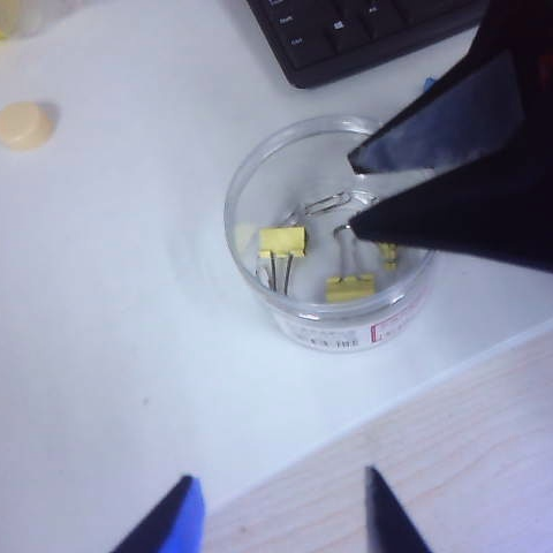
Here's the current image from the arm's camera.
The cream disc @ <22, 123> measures 0.033 m across.
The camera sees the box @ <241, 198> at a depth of 0.245 m.
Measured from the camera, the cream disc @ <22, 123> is 0.335 m away.
